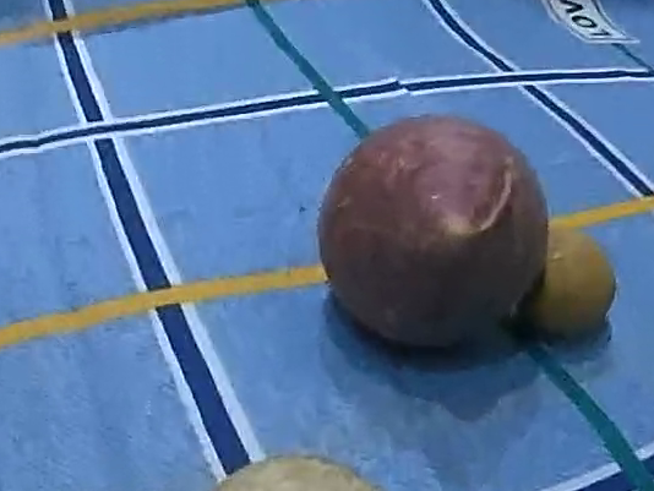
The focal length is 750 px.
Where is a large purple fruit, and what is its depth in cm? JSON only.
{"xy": [431, 217], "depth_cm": 14.1}
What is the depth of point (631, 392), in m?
0.165
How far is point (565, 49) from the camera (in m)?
0.290
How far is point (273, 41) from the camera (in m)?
0.267
